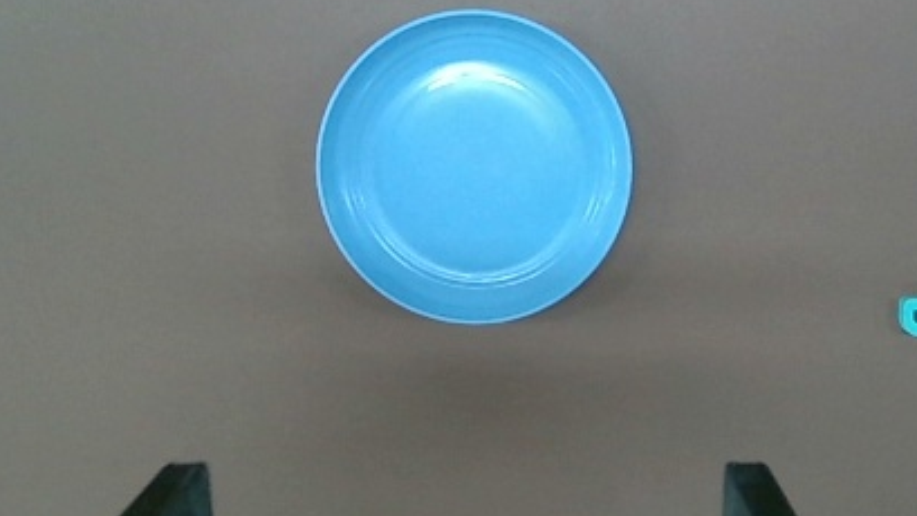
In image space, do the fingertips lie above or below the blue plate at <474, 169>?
below
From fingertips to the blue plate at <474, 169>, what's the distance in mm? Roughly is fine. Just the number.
401
